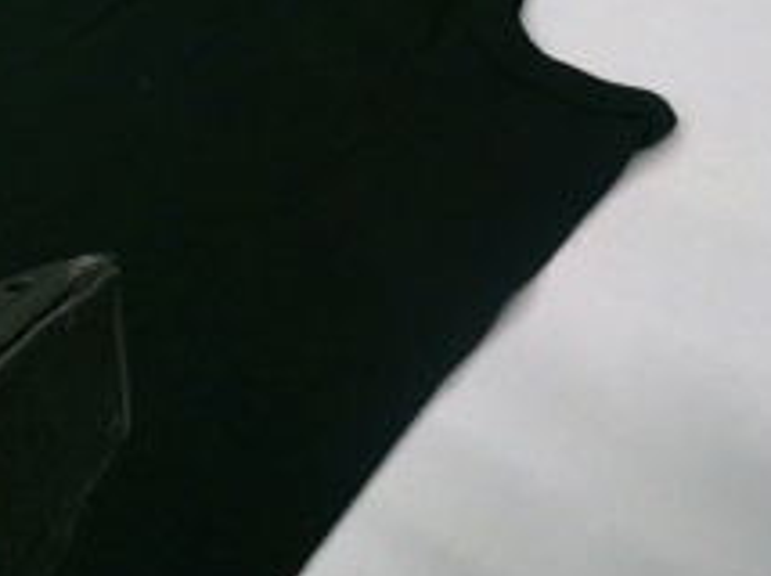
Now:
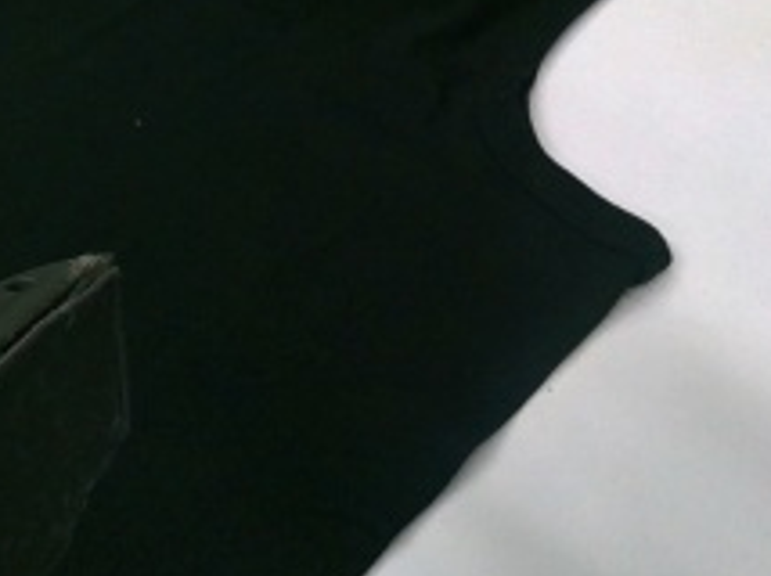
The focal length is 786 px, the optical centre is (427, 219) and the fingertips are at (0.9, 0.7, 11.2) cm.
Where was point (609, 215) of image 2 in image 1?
[610, 92]
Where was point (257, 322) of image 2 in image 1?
[278, 224]
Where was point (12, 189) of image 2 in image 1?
[23, 153]
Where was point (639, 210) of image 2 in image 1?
[640, 83]
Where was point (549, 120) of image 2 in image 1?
[542, 28]
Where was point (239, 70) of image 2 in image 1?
[237, 29]
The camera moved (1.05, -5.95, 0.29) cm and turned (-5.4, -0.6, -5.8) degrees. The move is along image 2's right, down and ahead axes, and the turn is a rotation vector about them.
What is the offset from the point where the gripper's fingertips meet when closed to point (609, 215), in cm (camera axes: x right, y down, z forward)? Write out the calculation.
Same point in image 1: (610, 92)
Lens distortion: small
With the camera's turn undone = (610, 92) rotated by (5.4, 0.6, 5.8) degrees = (638, 34)
Parallax in y = 34 - 215 = -181 px
Pixels from centre = 34 - 219 = -185 px
Depth = (focal length × move down - pixels from centre × move ahead) / parallax = (786 × (-5.95) - (-185) × 0.29) / (-181) = (-4676.7 - (-53.65)) / (-181) = -4623.05 / (-181) = 25.5 cm
Right of the camera = (x - centre x) × depth / focal length = (609 - 427) × 25.5 / 786 = 5.9 cm
Down from the camera = (y - centre y) × depth / focal length = (215 - 219) × 25.5 / 786 = -0.1 cm
From the fingertips = (right, down, depth) - fingertips = (5.9, -0.1, 25.5) - (0.9, 0.7, 11.2) = (5.0, -0.8, 14.3) cm
Is that point where the fingertips would close? no
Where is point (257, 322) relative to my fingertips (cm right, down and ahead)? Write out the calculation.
Same point in image 1: (278, 224)
Lens distortion: small
With the camera's turn undone = (278, 224) rotated by (5.4, 0.6, 5.8) degrees = (290, 135)
Parallax in y = 135 - 322 = -187 px
Pixels from centre = 135 - 219 = -84 px
Depth = (focal length × move down - pixels from centre × move ahead) / parallax = (786 × (-5.95) - (-84) × 0.29) / (-187) = (-4676.7 - (-24.36)) / (-187) = -4652.34 / (-187) = 24.9 cm
Right of the camera = (x - centre x) × depth / focal length = (257 - 427) × 24.9 / 786 = -5.4 cm
Down from the camera = (y - centre y) × depth / focal length = (322 - 219) × 24.9 / 786 = 3.3 cm
From the fingertips = (right, down, depth) - fingertips = (-5.4, 3.3, 24.9) - (0.9, 0.7, 11.2) = (-6.3, 2.6, 13.7) cm
Is that point where the fingertips would close? no
